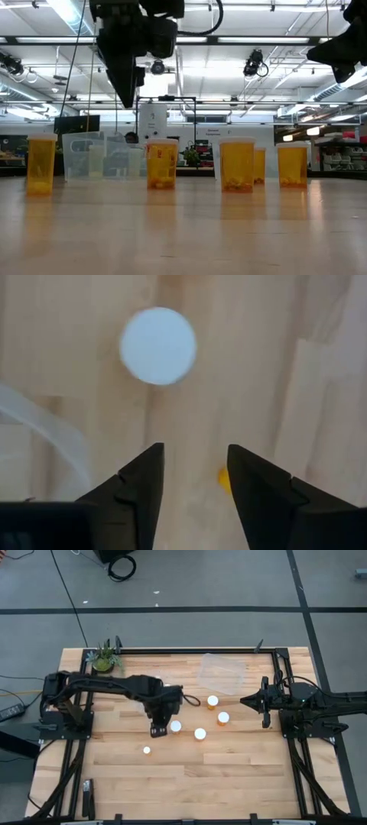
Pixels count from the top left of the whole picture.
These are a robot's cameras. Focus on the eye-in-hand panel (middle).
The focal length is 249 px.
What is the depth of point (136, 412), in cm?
22.0
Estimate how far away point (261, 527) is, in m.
0.074
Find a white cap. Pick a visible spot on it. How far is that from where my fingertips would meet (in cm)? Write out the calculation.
Where the fingertips would meet: at (200, 458), depth ≈ 11.0 cm
White cap: at (159, 345), depth ≈ 14.9 cm
Forward = object depth − fingertip depth = 14.9 − 11.0 = 3.9 cm
Right of the fingertips ≈ -2.1 cm
Down from the fingertips ≈ -6.1 cm
Straight-line distance = √(forward² + right² + down²) = √(3.9² + (-2.1)² + (-6.1)²) = 7.5 cm
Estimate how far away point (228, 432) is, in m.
0.247
